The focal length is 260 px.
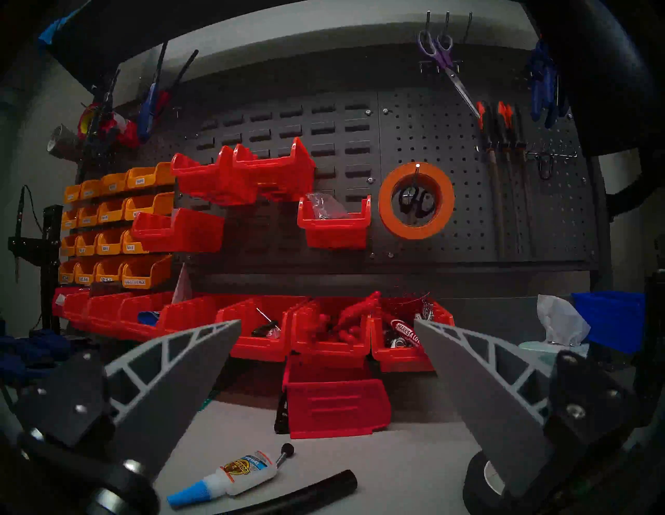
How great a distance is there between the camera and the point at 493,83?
468mm

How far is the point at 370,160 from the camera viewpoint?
509mm

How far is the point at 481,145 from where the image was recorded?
46.8 centimetres

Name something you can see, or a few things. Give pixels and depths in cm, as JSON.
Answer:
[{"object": "pegboard", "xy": [464, 173], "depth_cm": 47.4}, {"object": "orange tape roll", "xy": [416, 200], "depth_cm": 44.2}]

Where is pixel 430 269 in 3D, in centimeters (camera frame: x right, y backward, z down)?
(19.8, -48.2, 2.6)

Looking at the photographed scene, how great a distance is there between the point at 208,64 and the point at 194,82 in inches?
8.42

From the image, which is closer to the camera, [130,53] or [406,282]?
[406,282]

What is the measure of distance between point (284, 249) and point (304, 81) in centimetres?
38.9

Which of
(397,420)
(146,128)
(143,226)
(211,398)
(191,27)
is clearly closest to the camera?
(397,420)

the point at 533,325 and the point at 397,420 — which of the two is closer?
the point at 397,420

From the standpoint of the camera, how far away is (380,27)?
628 millimetres

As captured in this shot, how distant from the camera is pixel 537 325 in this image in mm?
407

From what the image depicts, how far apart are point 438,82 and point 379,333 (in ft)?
1.74

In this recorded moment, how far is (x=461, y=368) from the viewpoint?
0.08 meters

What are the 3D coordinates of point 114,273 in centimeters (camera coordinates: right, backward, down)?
(-53.7, -56.8, 4.7)

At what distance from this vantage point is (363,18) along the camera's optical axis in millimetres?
638

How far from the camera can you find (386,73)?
51.1 centimetres

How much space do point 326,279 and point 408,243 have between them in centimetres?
18.0
